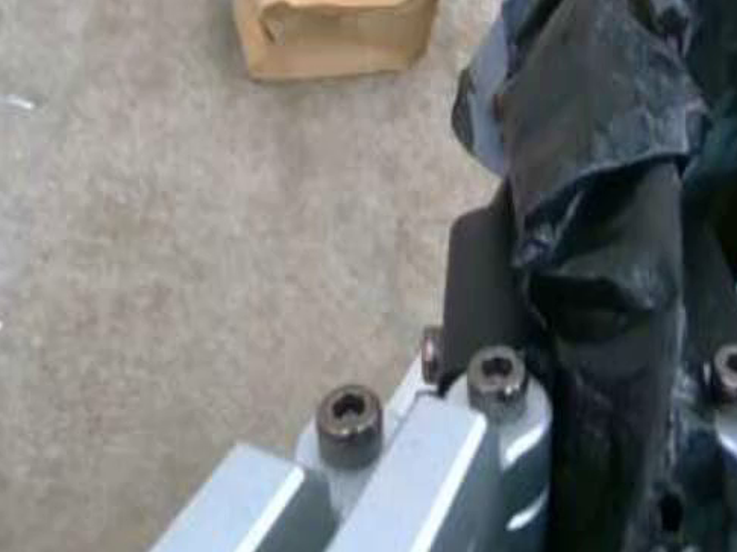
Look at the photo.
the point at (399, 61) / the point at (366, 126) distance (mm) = 52
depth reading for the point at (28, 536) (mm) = 407
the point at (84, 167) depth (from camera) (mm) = 497
